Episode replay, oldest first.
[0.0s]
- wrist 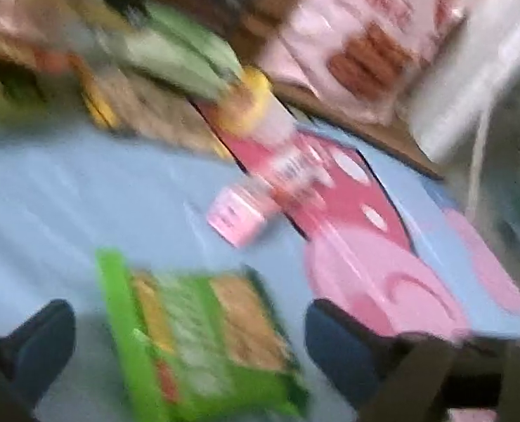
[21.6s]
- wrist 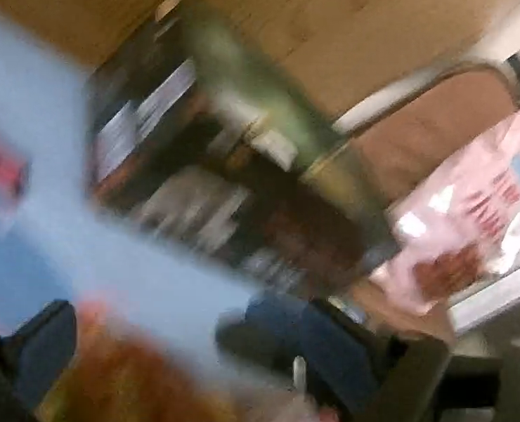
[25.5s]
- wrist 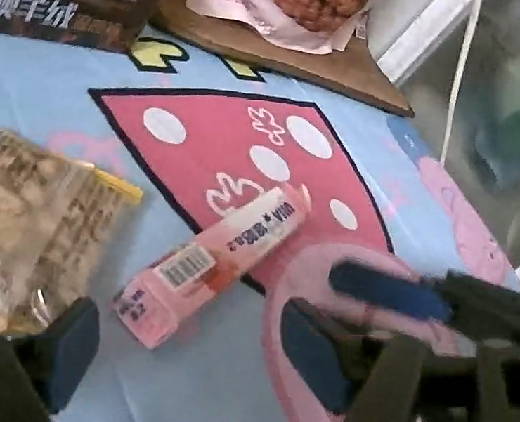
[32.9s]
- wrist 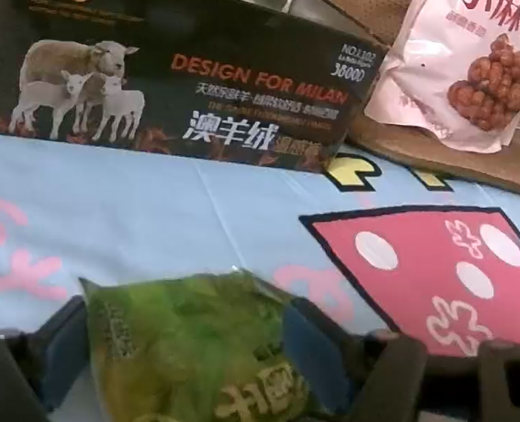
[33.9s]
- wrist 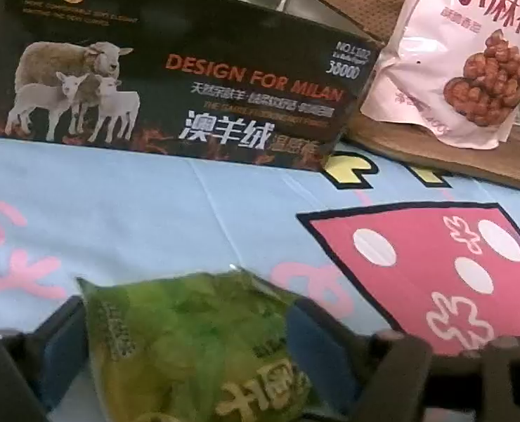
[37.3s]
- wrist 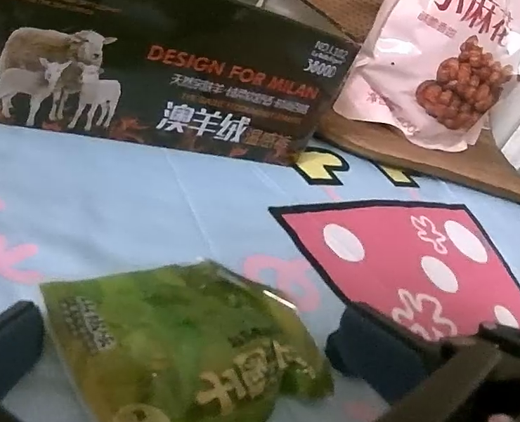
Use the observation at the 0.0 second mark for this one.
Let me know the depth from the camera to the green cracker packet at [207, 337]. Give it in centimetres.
~16.9 cm
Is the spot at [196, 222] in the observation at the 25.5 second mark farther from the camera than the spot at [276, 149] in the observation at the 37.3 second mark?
no
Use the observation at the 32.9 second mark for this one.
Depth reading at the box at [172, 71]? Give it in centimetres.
~22.2 cm
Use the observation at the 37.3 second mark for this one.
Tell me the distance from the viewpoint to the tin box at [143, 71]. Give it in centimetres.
~22.5 cm
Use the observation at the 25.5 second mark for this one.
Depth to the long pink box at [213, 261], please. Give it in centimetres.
~19.3 cm
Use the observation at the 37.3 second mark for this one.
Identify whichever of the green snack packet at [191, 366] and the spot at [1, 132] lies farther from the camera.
the spot at [1, 132]
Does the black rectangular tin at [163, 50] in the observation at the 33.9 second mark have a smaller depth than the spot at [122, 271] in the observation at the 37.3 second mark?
no
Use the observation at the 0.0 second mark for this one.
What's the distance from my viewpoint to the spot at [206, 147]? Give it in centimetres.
~30.2 cm
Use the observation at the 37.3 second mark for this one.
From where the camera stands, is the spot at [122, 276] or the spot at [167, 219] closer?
the spot at [122, 276]
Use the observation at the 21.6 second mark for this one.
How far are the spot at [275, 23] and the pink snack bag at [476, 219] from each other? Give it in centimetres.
~25.4 cm
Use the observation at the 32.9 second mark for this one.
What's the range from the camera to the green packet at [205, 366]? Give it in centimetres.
~14.8 cm
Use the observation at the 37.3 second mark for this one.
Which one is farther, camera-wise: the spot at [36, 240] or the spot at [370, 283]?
the spot at [370, 283]
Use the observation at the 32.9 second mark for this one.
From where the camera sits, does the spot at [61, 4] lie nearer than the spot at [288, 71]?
yes
